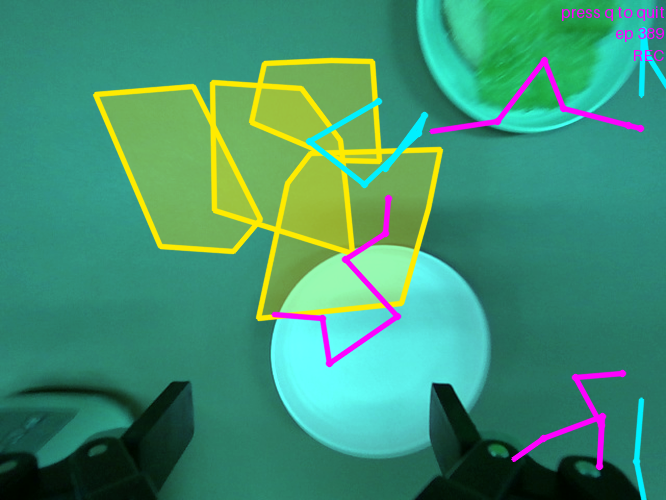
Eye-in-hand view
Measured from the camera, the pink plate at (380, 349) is 39.2 centimetres away.
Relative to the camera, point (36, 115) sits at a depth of 34.7 centimetres.
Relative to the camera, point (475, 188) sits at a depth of 37.8 centimetres.
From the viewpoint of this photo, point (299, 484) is 41.1 centimetres away.
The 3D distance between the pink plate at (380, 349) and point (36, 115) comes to 37.3 centimetres.
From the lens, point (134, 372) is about 38.4 centimetres away.
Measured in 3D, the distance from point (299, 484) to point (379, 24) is 44.9 centimetres.
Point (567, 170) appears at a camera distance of 38.0 centimetres.
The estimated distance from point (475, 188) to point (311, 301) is 18.6 centimetres.
